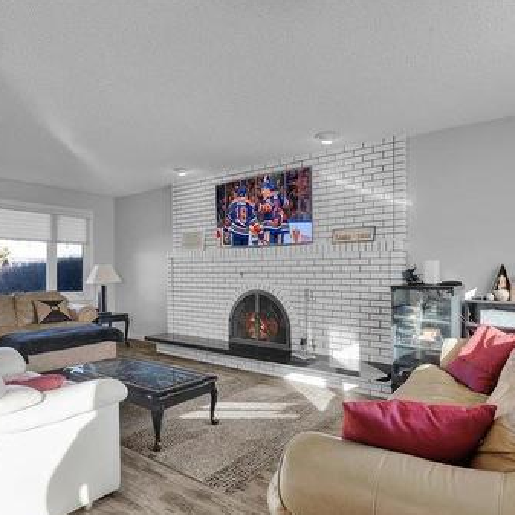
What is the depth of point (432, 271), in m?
3.535
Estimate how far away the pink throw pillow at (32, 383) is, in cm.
227.3
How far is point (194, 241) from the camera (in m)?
5.680
